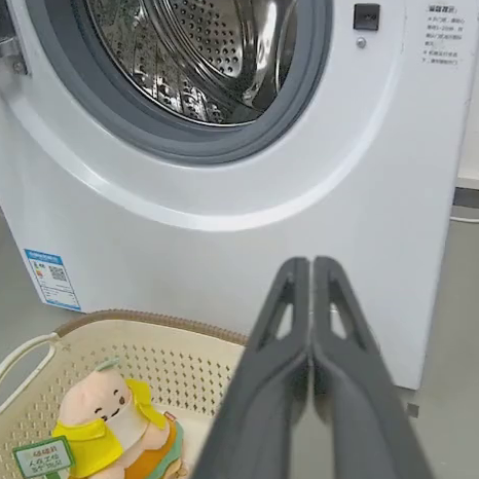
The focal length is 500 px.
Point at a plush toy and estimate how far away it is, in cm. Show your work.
Pixel: (124, 439)
Opposite edges: (70, 448), (182, 433)
Size in the image = sqrt((182 - 70)^2 + (448 - 433)^2) = 113 px
Actual size: about 12.5 cm
Depth = focal length * actual size / size in the image = 500 * 12.5 / 113 = 55.3 cm
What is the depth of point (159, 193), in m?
0.628
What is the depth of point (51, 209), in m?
0.682
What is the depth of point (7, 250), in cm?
101.0
